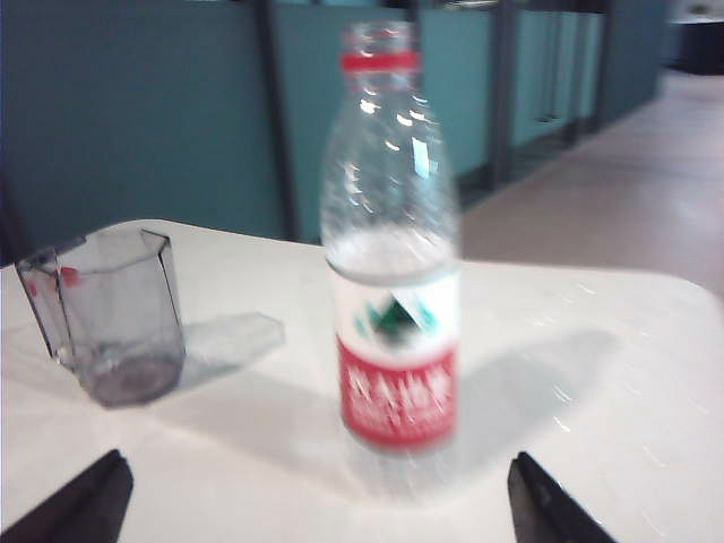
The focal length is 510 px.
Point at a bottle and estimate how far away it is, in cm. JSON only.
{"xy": [390, 214], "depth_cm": 21.6}
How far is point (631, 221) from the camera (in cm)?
276.3
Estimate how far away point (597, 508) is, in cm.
26.4
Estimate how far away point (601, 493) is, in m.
0.273
